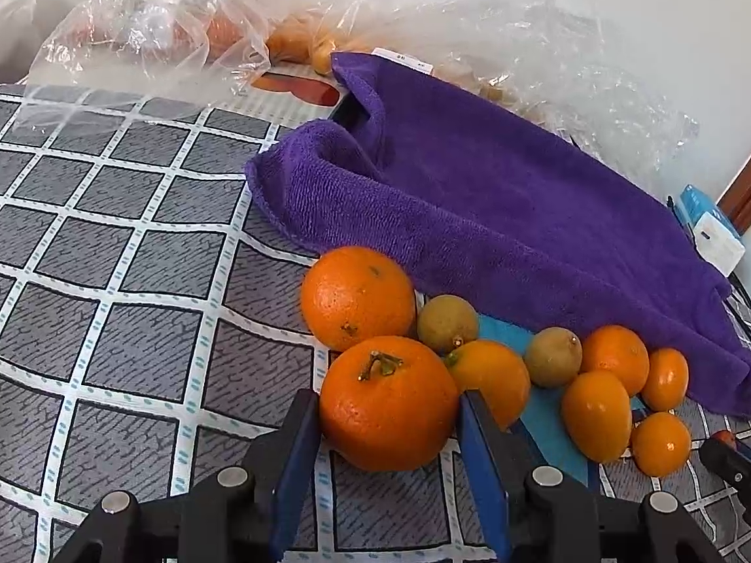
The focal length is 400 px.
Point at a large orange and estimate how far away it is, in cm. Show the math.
Position in the image: (389, 393)
Edges: (320, 403), (457, 403)
Size in the image = 457 - 320 = 137 px
Real size ≈ 3.7 cm
Distance from the camera = focal length * real size / size in the image = 400 * 3.7 / 137 = 10.8 cm
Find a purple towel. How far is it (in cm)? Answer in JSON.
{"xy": [491, 210], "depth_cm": 24.2}
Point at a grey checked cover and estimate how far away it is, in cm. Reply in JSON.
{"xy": [87, 320], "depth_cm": 11.1}
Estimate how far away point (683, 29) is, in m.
0.33
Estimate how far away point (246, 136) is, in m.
0.20
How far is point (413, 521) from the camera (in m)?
0.11
